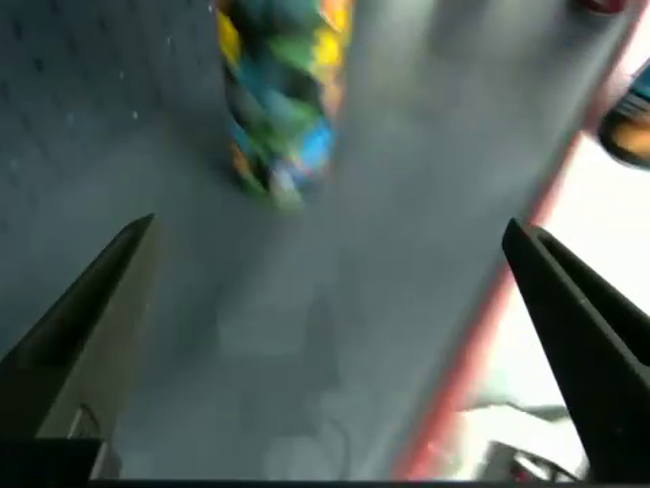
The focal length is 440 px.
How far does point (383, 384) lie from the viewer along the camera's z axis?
0.856 feet

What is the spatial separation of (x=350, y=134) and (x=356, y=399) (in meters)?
0.199

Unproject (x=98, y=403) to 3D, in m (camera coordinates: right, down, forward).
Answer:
(-0.044, 0.031, 0.083)

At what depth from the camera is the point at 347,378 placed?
26.1 centimetres

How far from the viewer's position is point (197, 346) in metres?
0.265

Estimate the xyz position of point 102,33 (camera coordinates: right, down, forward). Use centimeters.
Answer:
(-14.3, -13.5, 27.8)

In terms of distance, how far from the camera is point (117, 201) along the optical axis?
1.015 ft

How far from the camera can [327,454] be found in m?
0.241

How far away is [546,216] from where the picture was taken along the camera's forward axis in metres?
0.329

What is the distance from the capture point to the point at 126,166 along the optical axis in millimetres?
324

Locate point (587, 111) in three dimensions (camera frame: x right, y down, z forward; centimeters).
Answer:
(21.6, -10.9, 37.8)

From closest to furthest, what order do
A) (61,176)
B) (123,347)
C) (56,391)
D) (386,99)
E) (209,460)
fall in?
(56,391), (123,347), (209,460), (61,176), (386,99)

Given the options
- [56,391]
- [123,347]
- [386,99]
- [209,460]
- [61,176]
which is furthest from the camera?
[386,99]

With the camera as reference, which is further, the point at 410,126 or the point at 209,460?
the point at 410,126

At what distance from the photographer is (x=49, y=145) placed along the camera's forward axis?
0.283m

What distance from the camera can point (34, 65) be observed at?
249 millimetres

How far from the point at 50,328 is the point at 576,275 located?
0.374 feet

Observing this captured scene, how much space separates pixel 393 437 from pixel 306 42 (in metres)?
0.213

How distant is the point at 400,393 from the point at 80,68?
0.930 feet

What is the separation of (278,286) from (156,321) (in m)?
0.079

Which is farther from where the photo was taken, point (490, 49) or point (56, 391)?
point (490, 49)

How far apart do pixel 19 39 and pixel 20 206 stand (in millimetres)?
107

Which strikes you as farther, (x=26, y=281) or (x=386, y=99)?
(x=386, y=99)
